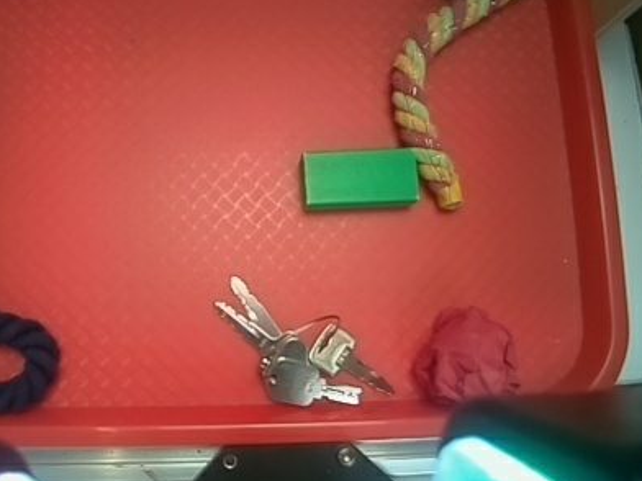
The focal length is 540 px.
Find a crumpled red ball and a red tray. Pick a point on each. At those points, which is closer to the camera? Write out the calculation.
Crumpled red ball: at (464, 355), depth: about 26.1 cm
Red tray: at (110, 131), depth: about 30.4 cm
Compare the depths: 26.1 < 30.4
Closer: crumpled red ball
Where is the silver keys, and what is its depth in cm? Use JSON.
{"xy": [295, 355], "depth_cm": 28.4}
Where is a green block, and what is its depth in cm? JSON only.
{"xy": [361, 180], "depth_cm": 29.3}
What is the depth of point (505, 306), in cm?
29.8
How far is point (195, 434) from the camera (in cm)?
26.9
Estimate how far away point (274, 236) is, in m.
0.300
